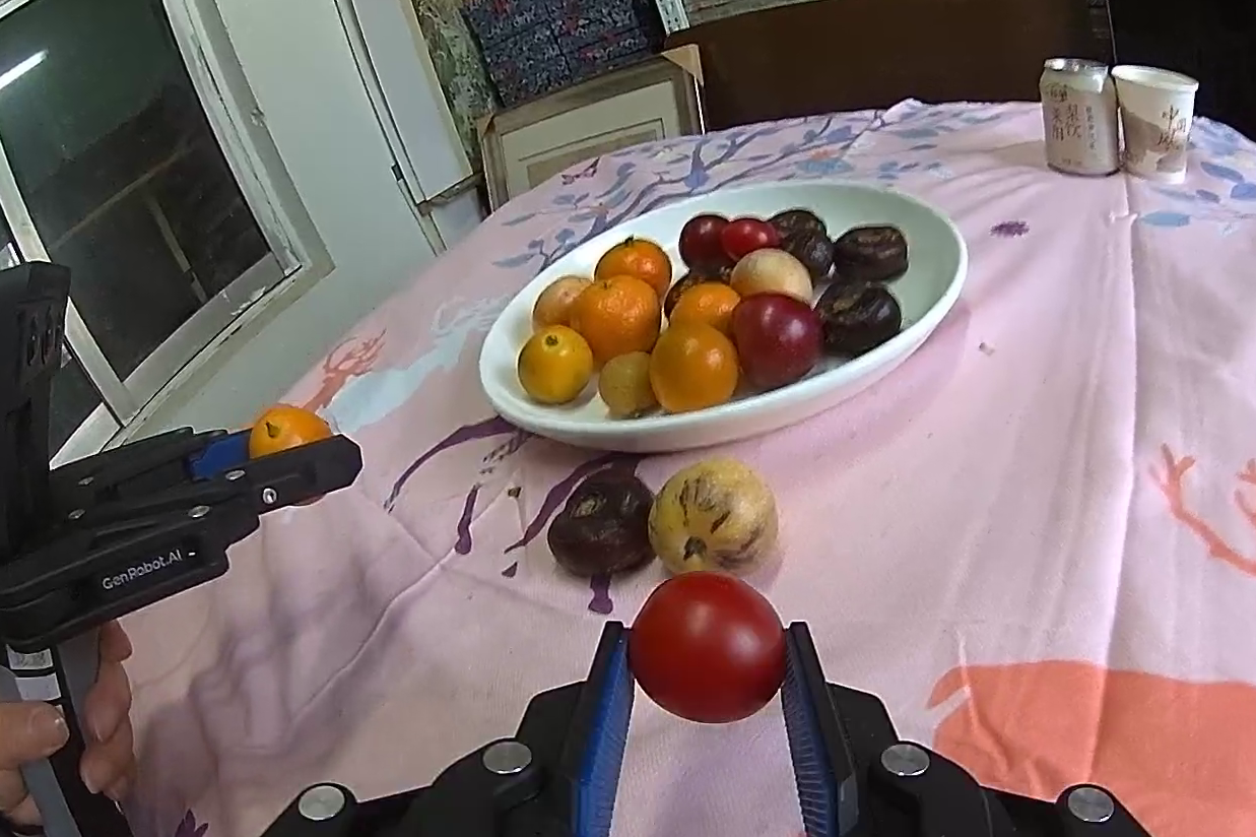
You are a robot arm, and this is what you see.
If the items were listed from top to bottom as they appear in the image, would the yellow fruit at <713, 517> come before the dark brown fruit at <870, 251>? no
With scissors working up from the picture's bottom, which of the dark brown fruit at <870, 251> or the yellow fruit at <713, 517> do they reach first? the yellow fruit
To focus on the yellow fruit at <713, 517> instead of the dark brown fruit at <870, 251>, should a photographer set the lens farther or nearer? nearer
